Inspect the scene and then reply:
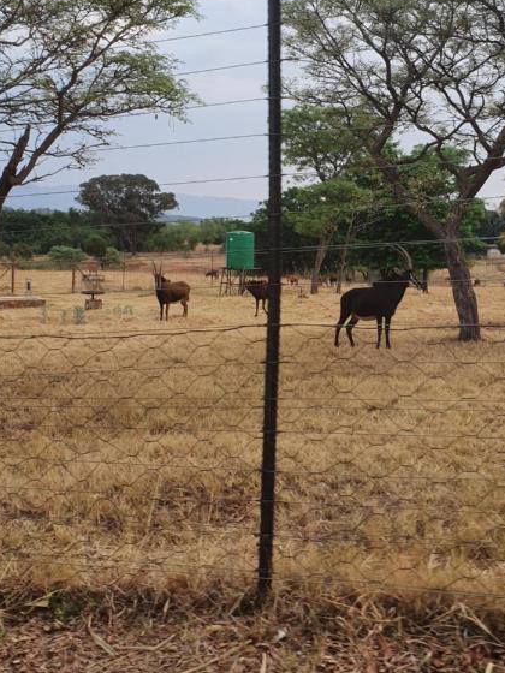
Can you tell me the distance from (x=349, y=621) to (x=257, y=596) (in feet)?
1.38

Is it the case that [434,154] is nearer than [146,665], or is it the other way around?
[146,665]

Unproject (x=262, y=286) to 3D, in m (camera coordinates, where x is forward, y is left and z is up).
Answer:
(16.71, -0.26, 1.25)

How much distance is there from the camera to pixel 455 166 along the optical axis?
13.0 metres

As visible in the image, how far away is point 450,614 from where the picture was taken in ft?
9.31

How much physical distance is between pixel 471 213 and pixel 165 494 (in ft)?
70.3

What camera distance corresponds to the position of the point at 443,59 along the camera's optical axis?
41.2ft

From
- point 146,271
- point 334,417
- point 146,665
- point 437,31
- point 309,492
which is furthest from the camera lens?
point 146,271

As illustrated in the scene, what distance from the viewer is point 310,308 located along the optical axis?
2208cm

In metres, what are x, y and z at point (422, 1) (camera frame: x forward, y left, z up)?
(11.98, -3.13, 6.17)

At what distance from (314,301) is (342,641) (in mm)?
22859

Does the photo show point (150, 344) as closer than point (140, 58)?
No

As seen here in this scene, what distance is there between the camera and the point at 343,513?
13.4 ft

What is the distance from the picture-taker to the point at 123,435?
610 centimetres

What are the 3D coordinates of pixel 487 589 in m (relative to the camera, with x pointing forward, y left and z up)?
(2.94, -1.01, -1.08)

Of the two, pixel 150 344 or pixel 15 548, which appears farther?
pixel 150 344

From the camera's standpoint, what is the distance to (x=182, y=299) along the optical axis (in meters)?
18.3

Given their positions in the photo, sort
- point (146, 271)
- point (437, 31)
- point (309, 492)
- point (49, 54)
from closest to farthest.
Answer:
point (309, 492), point (49, 54), point (437, 31), point (146, 271)

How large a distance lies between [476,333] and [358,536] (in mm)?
10210

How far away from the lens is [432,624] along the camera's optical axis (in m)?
2.83

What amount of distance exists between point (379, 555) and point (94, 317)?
54.3ft

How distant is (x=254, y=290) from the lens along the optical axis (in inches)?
641

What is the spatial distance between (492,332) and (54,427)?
1159 centimetres
